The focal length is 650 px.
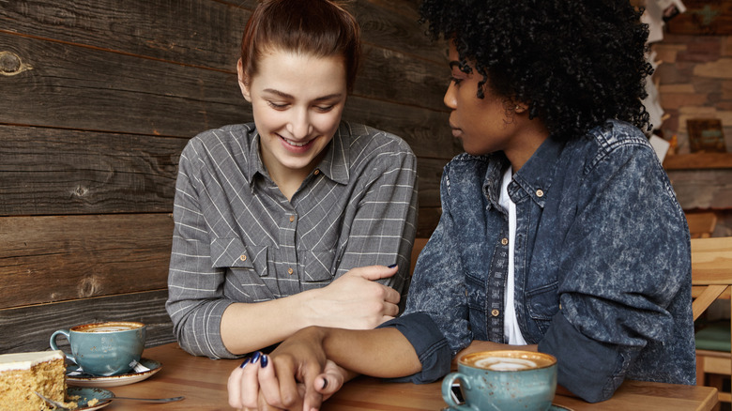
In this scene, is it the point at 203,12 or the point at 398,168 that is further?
the point at 203,12

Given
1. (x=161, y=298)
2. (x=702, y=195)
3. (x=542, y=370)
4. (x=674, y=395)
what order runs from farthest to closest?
(x=702, y=195) > (x=161, y=298) > (x=674, y=395) > (x=542, y=370)

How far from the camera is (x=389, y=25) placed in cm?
245

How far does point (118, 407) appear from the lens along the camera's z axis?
2.81ft

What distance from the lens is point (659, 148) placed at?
14.0 ft

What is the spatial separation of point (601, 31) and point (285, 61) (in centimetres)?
57

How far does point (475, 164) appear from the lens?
127 centimetres

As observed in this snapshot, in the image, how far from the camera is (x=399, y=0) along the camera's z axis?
98.8 inches

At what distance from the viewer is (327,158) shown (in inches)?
57.0

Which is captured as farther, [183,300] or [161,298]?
[161,298]

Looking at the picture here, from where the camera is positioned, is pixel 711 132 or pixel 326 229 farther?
pixel 711 132

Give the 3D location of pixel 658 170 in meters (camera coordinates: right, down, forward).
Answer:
(0.44, -0.05, 0.99)

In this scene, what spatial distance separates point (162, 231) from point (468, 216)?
0.86 meters

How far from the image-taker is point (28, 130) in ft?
4.58

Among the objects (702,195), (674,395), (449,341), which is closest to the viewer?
(674,395)

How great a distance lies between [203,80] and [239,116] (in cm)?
17

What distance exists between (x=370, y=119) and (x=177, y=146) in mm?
822

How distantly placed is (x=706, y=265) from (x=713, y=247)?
0.13 feet

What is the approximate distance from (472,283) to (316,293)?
282mm

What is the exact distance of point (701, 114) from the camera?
459 centimetres

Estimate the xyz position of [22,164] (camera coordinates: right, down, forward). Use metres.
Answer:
(-0.73, -0.09, 1.39)

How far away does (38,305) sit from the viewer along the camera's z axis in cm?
143

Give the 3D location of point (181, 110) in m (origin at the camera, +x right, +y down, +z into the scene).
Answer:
(-0.48, -0.25, 1.71)
